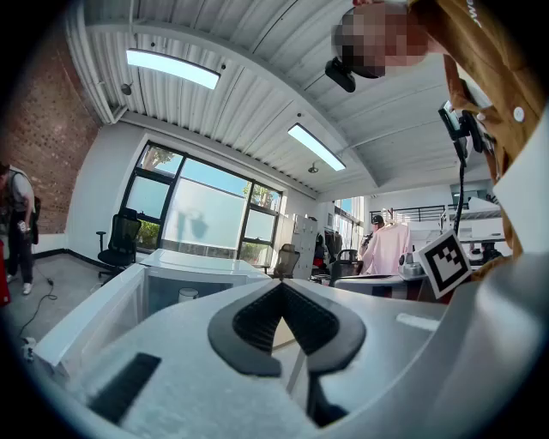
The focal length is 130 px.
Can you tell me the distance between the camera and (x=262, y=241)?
3.292 metres

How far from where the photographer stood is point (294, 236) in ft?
9.980

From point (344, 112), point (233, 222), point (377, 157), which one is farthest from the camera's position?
point (233, 222)

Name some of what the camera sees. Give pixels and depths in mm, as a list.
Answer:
- small white cup (187,295): 374 mm

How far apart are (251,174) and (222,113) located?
4.938 ft

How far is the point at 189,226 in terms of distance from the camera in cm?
240.2

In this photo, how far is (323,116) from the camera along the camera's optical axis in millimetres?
1389

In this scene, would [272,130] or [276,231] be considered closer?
[272,130]

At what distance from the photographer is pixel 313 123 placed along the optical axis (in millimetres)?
1707

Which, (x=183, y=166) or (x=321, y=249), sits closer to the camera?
(x=183, y=166)

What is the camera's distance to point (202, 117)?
1.762 metres

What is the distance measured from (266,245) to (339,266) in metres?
2.294

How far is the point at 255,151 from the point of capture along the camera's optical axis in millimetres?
2626

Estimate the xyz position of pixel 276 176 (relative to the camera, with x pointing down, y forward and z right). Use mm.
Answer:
(-1095, 3216, 0)

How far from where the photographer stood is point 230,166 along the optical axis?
2.785 m

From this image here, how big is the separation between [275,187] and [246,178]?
82.4cm

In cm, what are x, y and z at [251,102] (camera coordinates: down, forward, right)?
(-168.6, 148.0, -35.9)

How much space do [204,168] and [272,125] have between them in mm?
1780
